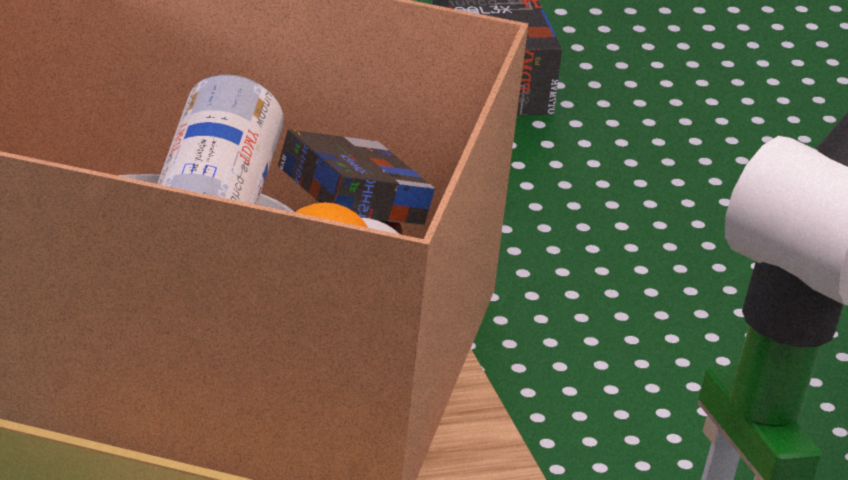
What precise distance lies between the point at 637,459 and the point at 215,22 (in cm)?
42.7

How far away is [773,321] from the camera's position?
6.757ft

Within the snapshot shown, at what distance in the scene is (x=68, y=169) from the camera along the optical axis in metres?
2.187

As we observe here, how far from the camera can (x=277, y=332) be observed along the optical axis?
221.4 centimetres

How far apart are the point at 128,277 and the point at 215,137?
126 millimetres

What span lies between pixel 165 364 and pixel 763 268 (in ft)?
1.364

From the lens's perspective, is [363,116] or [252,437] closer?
[252,437]

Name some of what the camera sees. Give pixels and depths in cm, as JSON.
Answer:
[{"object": "box", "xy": [356, 176], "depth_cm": 234.6}]

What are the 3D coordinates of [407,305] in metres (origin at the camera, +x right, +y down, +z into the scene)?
(-0.010, 0.041, 2.181)

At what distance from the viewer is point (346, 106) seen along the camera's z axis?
2.466 metres

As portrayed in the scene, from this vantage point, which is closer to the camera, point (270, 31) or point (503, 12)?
point (270, 31)

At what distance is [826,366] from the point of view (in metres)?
2.481

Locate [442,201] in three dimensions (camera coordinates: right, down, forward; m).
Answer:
(0.012, -0.024, 2.198)

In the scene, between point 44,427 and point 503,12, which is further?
point 503,12

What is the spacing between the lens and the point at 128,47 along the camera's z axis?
2483 mm

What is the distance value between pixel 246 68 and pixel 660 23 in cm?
52.8

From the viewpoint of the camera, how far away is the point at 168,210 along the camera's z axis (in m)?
2.186

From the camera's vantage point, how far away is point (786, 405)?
2.093 m
